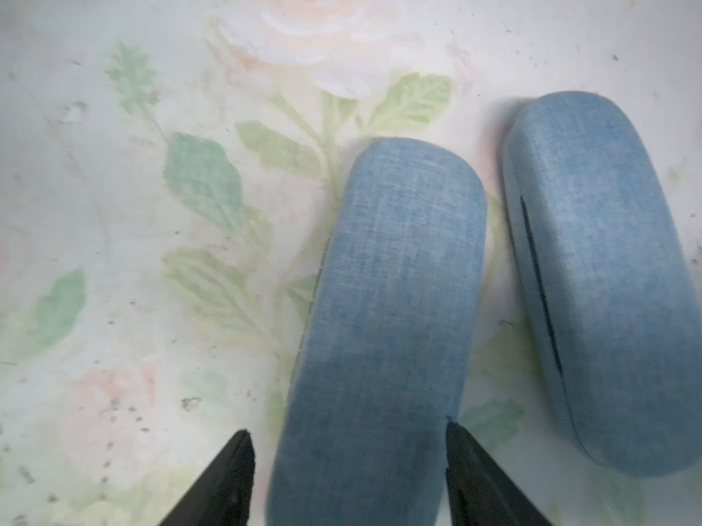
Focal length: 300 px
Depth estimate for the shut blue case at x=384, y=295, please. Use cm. 11.1 centimetres
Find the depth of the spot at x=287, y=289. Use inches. 5.5 inches
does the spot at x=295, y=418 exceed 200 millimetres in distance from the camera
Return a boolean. false
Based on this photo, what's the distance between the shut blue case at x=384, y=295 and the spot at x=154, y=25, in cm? 17.8 centimetres
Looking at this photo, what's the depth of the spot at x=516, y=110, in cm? 17.5 centimetres
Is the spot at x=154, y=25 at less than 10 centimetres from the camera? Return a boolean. false
